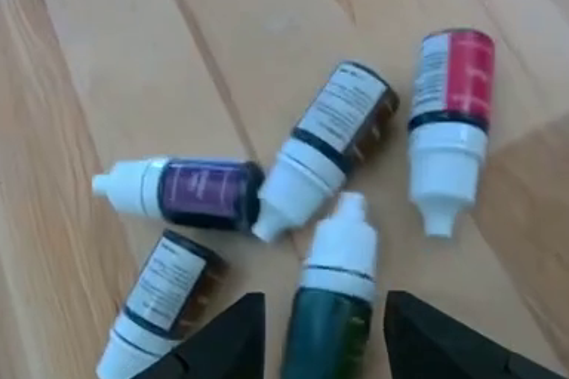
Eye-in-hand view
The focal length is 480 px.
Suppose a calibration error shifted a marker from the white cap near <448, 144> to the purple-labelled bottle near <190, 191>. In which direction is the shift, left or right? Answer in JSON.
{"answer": "left"}
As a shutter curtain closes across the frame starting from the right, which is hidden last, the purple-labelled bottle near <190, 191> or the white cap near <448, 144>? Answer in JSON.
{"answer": "the purple-labelled bottle"}
